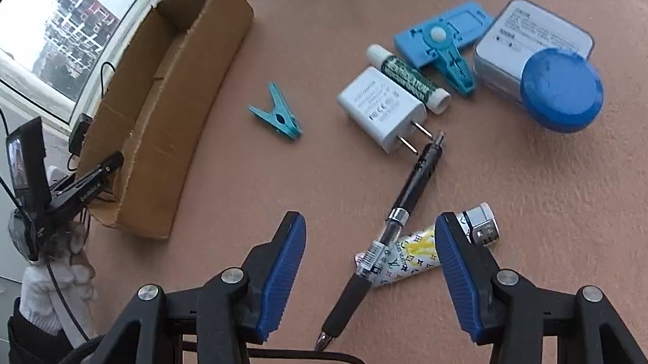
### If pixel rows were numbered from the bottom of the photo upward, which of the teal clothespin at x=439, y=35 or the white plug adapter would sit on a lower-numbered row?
The white plug adapter

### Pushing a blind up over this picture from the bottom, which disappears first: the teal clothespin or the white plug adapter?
The white plug adapter

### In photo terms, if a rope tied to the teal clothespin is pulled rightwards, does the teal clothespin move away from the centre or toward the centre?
Away from the centre

